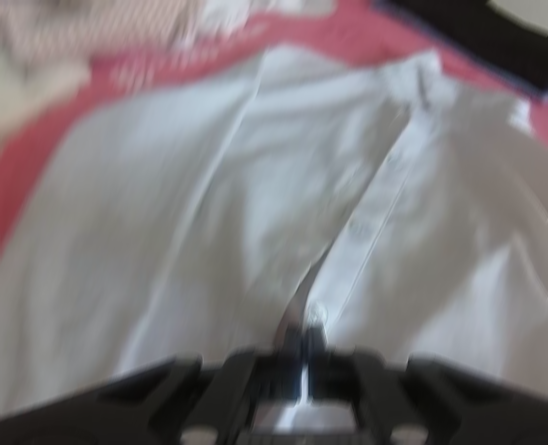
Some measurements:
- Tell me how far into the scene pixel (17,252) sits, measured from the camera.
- 20.8 centimeters.
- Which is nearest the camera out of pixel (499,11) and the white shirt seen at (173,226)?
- The white shirt seen at (173,226).
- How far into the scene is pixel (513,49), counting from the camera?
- 37.3 centimeters.
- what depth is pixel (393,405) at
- 6.0 centimeters.
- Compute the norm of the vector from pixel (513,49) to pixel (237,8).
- 37.5 centimeters.
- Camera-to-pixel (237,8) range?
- 40.2 centimeters.
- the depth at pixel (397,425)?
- 5.4 centimeters.
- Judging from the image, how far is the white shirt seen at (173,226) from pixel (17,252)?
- 12.2 centimeters.
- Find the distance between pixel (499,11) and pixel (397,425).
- 64.9 centimeters.
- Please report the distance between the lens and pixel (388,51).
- 37.2 centimeters.
